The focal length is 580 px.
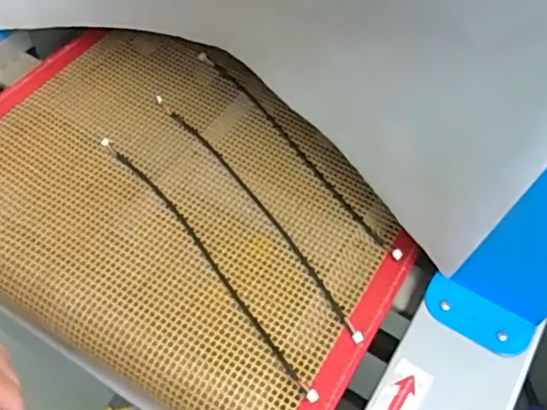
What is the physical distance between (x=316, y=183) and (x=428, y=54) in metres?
0.190

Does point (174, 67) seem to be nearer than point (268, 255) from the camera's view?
No

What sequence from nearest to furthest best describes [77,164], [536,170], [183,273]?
[536,170] < [183,273] < [77,164]

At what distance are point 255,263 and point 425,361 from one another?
0.478 feet

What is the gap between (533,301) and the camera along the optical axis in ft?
1.298

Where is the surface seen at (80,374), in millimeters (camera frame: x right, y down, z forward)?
(-322, 283, 972)

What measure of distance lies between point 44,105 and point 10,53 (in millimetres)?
81

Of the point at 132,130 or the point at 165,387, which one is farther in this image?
the point at 132,130

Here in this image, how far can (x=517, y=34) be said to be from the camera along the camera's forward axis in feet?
0.888

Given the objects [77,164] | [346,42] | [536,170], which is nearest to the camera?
[536,170]

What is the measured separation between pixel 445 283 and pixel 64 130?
0.350 m

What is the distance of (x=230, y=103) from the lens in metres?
0.548

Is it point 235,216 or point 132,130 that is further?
point 132,130

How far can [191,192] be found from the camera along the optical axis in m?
0.488

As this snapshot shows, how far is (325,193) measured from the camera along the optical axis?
0.495m

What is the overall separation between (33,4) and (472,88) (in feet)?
1.278

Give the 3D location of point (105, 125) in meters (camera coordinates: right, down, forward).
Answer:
(-0.150, -0.071, 0.523)

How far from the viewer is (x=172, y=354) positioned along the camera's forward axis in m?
0.409

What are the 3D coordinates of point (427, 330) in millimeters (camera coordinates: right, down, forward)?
(111, 90, 412)

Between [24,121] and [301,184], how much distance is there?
254 mm

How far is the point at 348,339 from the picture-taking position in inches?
16.21

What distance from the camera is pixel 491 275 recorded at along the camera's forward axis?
40.4cm

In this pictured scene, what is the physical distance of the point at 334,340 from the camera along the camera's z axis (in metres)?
0.413
